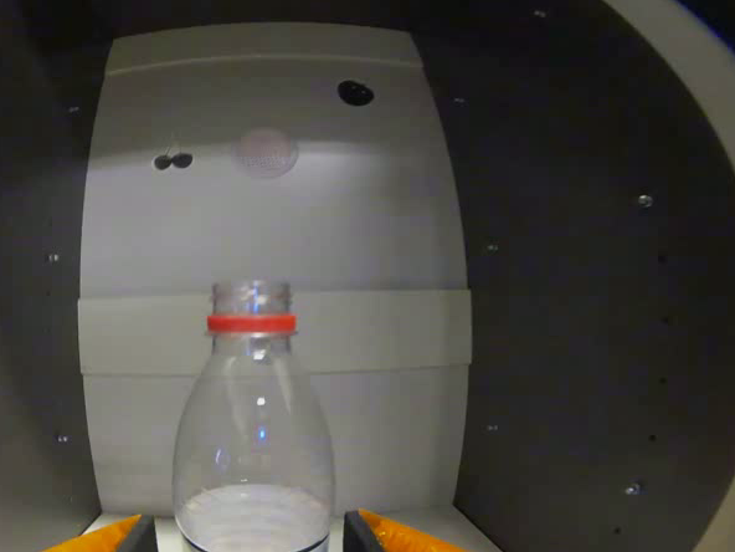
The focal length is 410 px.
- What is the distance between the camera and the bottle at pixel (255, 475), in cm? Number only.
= 11.6
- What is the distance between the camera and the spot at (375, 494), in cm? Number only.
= 32.5
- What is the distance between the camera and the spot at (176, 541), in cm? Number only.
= 24.5
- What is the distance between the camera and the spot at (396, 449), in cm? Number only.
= 33.5
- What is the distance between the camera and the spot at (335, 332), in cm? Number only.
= 33.0
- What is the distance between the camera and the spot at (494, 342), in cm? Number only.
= 33.1
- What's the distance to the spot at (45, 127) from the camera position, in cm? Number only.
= 22.4
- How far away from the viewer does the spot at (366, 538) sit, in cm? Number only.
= 11.5
